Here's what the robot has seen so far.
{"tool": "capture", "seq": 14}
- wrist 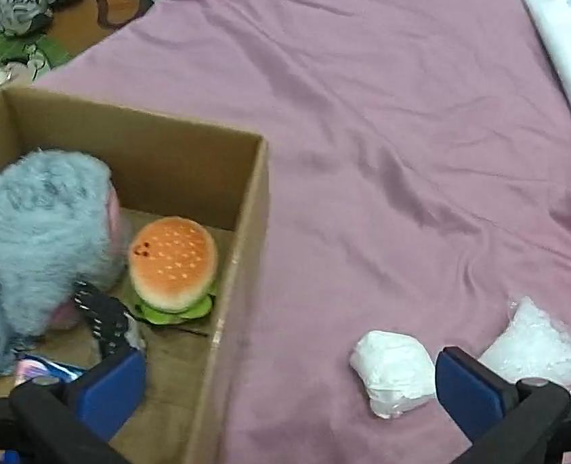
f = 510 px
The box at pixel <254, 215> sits 22.7 centimetres from the camera.
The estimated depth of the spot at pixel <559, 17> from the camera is 46.2 centimetres.
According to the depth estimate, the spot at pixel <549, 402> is 8.4 centimetres from the camera.
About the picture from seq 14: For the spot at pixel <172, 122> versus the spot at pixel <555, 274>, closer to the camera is the spot at pixel <172, 122>.
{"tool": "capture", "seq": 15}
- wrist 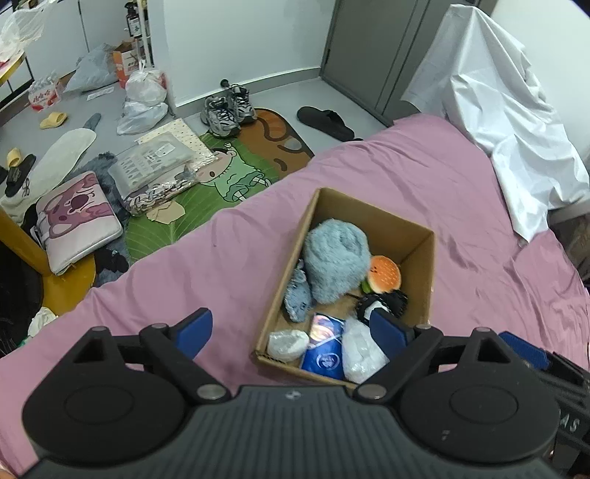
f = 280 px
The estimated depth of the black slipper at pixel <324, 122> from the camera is 114.2 centimetres.
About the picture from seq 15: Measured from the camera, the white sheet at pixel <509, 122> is 55.0 centimetres away.
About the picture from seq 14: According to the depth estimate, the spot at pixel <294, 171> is 33.5 centimetres from the camera.
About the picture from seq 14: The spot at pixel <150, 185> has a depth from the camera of 27.9 centimetres.
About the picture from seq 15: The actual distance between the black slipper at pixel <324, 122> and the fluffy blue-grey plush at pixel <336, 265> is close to 103.6 centimetres.
